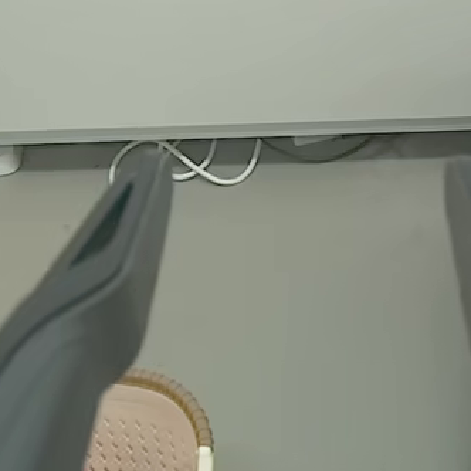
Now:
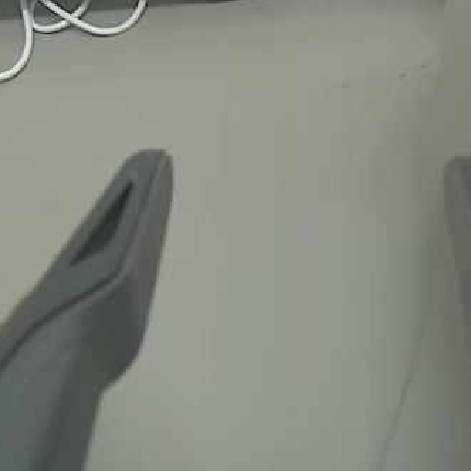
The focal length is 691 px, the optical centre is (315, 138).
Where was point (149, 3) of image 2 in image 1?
[259, 161]
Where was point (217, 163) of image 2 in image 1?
[314, 294]
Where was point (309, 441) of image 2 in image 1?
out of view
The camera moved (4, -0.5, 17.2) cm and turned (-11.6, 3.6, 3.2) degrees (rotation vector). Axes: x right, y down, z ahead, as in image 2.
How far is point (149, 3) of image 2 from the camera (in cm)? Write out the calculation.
Match in image 1: (259, 161)
Lens distortion: small
Corrected for the turn = (259, 161) rotated by (11.6, -3.6, -3.2) degrees = (211, 24)
Disparity in x = 211 - 149 = 62 px
Pixels from centre = 211 - 315 = -104 px
Depth = (focal length * move right - pixels from centre * move ahead) / disparity = (691 * 4 - (-104) * 17.2) / 62 = (2764 - (-1788.8)) / 62 = 4552.8 / 62 = 73.4 cm
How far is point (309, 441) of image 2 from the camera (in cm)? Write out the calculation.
Match in image 1: out of view, so can't triangulate
Estimated depth: about 44.0 cm
